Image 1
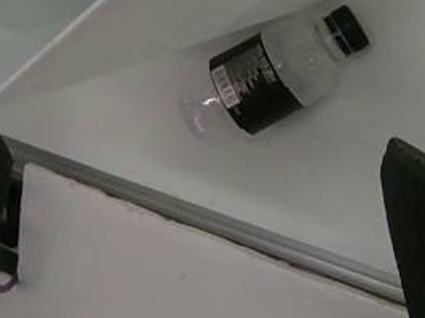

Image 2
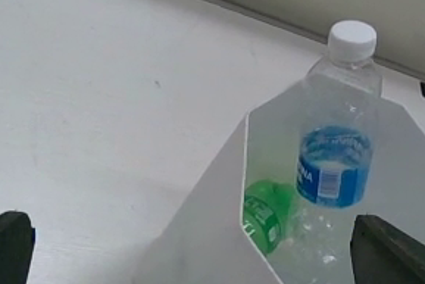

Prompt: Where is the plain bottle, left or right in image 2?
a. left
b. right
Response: b.

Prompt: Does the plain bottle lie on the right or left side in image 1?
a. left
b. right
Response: b.

